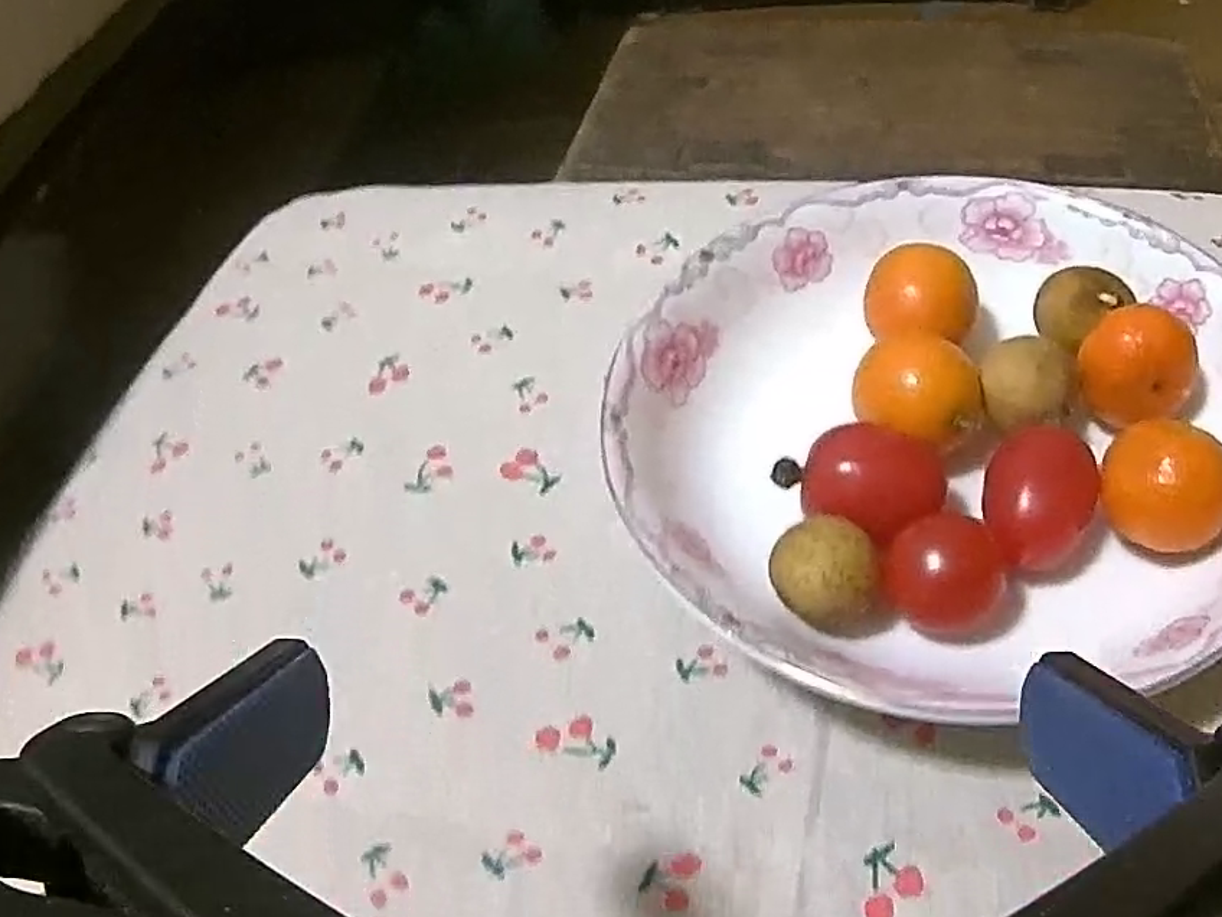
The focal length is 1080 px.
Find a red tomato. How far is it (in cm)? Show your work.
Location: (1041, 490)
Opposite edges: (1041, 424), (1041, 573)
Span in the image = 573 - 424 = 149 px
Real span ≈ 3.6 cm
Distance = focal length · real span / span in the image = 1080 · 3.6 / 149 = 26.1 cm
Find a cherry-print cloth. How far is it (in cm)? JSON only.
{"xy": [352, 459], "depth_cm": 31.3}
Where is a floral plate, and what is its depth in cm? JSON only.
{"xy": [737, 368], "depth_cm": 30.4}
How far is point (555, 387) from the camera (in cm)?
32.6
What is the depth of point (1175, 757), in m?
0.10
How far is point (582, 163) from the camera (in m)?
0.43
